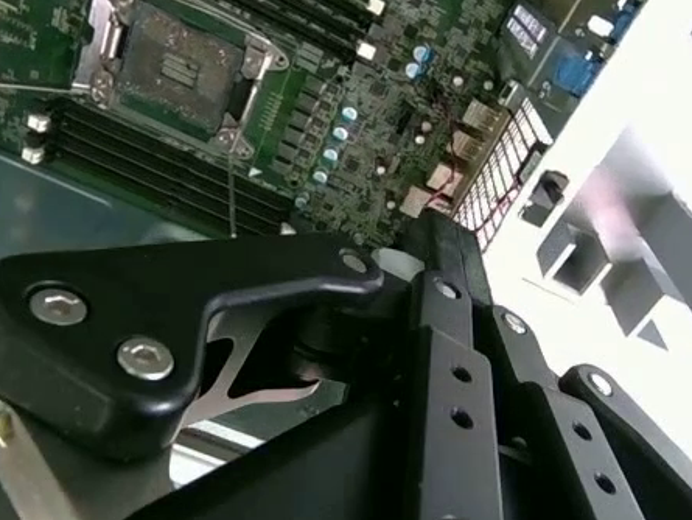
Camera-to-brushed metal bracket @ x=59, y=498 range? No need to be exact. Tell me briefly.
Somewhere near 66 mm.

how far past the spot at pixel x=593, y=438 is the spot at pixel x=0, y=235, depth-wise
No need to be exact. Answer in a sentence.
It's 232 mm farther away.

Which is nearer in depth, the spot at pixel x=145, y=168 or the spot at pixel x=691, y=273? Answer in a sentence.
It looks like the spot at pixel x=691, y=273 is nearer.

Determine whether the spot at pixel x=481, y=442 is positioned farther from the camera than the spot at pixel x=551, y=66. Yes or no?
No

